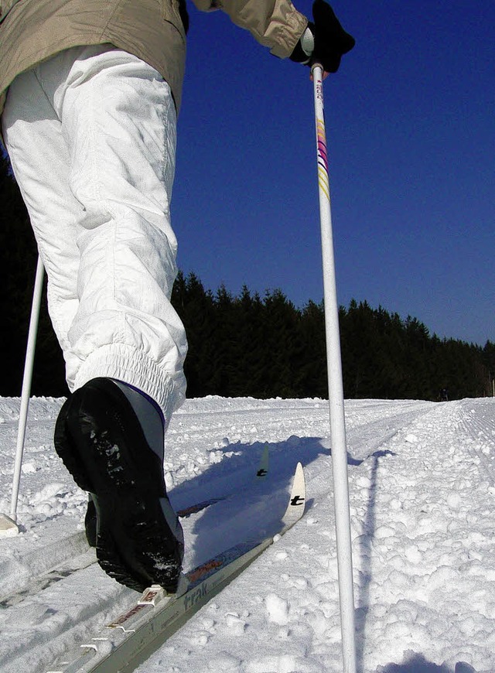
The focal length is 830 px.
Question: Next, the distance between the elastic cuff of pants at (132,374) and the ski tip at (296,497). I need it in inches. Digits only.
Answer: 36.0

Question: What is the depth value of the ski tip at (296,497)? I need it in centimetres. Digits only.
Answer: 197.2

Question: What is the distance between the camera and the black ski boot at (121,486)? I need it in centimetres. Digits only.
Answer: 113.2

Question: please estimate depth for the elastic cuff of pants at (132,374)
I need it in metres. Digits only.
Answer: 1.164

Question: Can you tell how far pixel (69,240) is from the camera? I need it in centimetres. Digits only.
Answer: 150.6

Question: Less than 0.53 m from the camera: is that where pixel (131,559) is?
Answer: no

